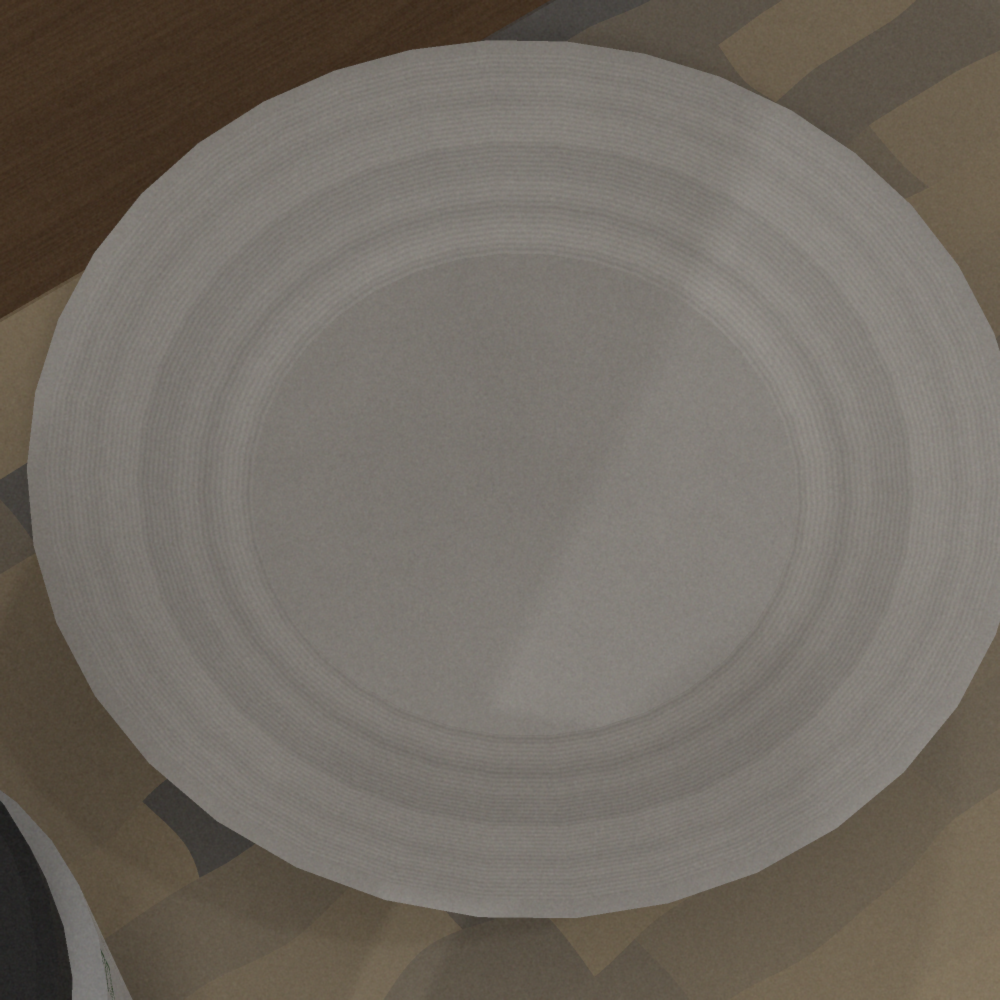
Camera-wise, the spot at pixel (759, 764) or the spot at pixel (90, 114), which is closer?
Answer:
spot at pixel (759, 764)
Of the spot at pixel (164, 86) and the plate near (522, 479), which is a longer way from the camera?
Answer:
spot at pixel (164, 86)
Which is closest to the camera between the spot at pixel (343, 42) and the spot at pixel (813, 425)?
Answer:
spot at pixel (813, 425)
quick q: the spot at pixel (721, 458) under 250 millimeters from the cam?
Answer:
nope
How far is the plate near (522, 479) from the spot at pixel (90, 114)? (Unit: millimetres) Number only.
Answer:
1255
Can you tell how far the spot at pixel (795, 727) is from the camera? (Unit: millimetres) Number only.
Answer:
410
